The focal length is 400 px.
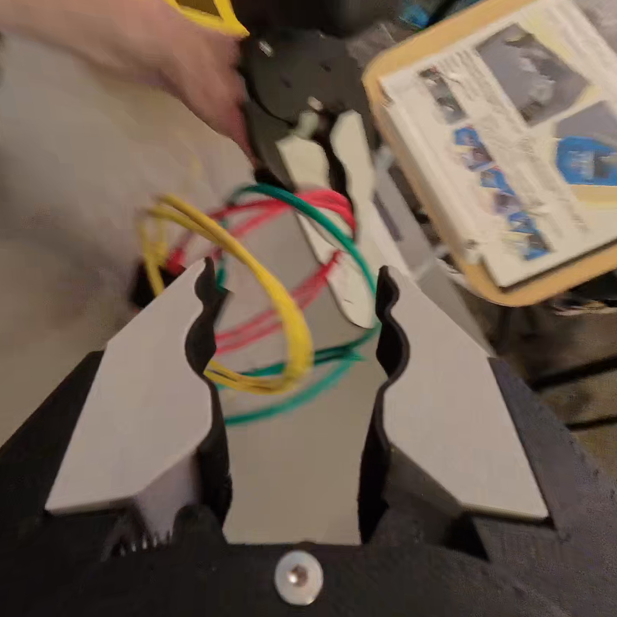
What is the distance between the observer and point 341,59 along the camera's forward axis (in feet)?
0.838

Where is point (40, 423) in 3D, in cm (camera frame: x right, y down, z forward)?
(-5.0, 2.1, 7.3)

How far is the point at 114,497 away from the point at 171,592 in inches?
0.79

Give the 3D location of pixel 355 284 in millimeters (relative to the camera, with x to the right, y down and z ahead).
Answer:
(65, -34, 555)

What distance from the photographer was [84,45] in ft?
0.862

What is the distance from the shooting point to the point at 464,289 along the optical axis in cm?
207.0

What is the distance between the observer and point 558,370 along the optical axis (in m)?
2.238

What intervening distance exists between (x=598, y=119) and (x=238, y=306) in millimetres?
431

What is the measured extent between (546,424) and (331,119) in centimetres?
25.5

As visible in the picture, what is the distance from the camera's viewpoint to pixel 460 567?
0.052 metres

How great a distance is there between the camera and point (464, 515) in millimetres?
63

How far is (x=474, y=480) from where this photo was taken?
67 mm

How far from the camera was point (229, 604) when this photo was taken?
0.047 metres

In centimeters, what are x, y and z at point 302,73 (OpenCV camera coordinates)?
(-0.4, -14.6, 24.5)

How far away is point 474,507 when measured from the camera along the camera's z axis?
6.3cm
